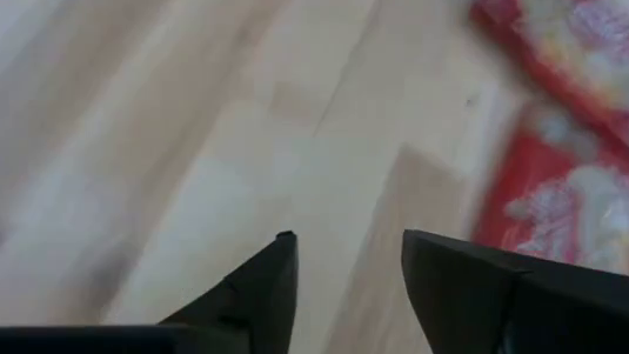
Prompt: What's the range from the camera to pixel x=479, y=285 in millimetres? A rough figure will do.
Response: 69 mm.

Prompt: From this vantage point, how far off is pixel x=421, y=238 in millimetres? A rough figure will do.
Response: 95 mm.

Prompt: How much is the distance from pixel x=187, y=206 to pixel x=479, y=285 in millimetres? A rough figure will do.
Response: 130 mm.

